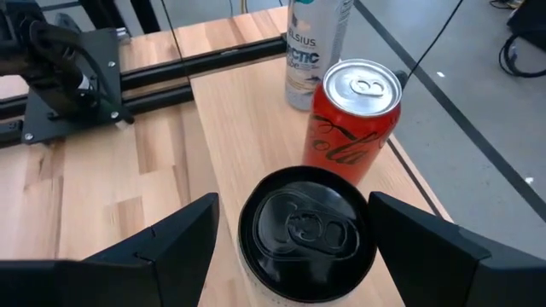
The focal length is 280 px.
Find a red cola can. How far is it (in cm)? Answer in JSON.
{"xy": [351, 115], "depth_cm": 18.6}
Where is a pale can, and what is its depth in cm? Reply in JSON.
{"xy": [316, 38], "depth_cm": 25.0}
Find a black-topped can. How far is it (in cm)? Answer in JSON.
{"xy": [308, 234], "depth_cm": 10.9}
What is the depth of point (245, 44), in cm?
45.0
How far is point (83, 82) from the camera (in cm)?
36.7
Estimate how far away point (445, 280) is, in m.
0.07
